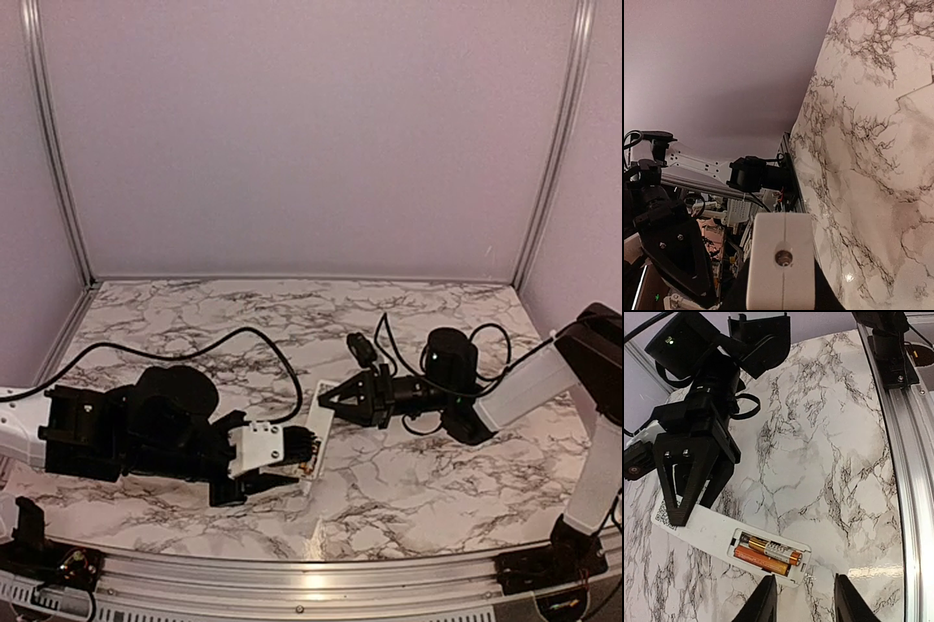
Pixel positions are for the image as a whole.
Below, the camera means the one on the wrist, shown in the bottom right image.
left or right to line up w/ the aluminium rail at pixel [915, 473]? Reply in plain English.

Relative to the gripper, the aluminium rail at pixel [915, 473] is on the right.

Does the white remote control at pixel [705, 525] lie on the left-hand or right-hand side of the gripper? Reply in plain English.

The white remote control at pixel [705, 525] is positioned to the gripper's left.

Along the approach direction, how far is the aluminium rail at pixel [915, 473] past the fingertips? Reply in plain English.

The forward distance from the fingertips along the gripper's pointing direction to the aluminium rail at pixel [915, 473] is 17.9 cm.

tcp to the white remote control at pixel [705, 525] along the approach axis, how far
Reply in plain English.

Along the tool axis, the white remote control at pixel [705, 525] sits beyond the tool tip by 6.7 cm.

